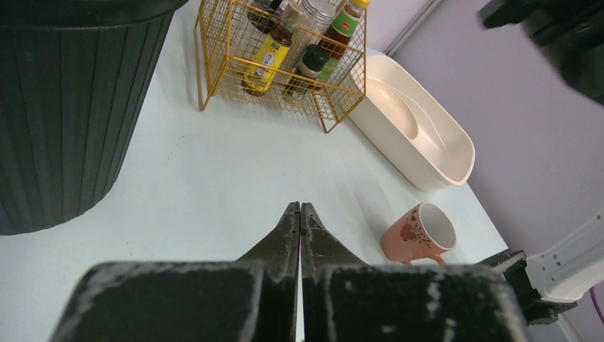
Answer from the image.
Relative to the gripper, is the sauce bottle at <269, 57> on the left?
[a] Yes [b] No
a
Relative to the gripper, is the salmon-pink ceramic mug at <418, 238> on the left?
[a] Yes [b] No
b
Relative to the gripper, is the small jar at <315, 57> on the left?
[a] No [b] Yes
a
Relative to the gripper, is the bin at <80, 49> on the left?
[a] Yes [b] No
a
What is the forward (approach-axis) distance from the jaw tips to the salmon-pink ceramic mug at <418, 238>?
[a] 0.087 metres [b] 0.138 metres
b
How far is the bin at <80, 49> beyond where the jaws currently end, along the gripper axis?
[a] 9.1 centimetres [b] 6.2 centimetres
b
